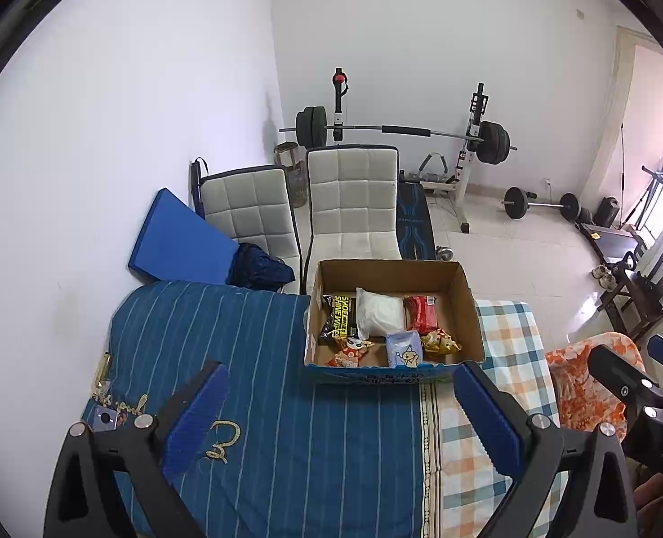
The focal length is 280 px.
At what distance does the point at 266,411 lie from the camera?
487 millimetres

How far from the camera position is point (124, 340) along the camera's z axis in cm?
54.5

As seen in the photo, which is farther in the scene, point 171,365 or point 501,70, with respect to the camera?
point 501,70

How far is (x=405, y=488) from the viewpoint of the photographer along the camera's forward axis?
14.56 inches

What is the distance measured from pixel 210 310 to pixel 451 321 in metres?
0.575

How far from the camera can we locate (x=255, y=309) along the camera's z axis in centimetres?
65.4

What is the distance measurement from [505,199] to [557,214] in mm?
867

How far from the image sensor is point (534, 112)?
170.3 cm

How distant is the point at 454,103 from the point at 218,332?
2345 mm

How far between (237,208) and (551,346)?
6.418ft

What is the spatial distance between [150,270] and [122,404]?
401mm

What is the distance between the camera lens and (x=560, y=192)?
7.219 ft

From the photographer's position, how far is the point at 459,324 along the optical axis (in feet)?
1.805

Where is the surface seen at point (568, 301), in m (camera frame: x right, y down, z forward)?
(1.803, 0.225, 1.542)

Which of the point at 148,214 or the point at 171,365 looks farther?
the point at 148,214

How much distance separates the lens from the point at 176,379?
1.691ft

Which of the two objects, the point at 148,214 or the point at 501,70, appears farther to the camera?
the point at 501,70

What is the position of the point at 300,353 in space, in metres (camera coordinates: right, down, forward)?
(-0.067, 0.180, 0.575)

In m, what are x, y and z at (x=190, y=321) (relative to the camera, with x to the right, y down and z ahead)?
(-0.347, 0.125, 0.614)

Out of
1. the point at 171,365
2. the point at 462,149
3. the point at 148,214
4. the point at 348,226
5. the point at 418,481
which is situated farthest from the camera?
the point at 462,149

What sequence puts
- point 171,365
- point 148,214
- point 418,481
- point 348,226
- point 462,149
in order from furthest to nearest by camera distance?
point 462,149, point 348,226, point 148,214, point 171,365, point 418,481

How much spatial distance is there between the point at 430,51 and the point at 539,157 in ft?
4.799

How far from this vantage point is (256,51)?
1.391 metres
